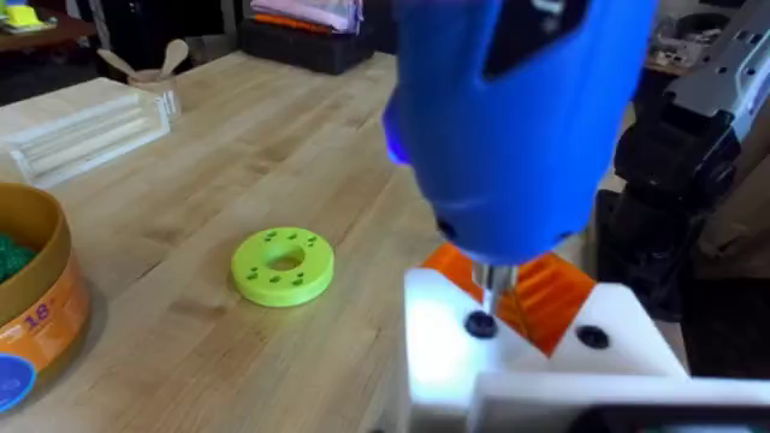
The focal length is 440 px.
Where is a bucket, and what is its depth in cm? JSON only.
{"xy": [37, 301], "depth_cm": 26.1}
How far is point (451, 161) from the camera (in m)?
0.084
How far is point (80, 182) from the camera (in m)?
0.496
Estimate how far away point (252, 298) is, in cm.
36.9
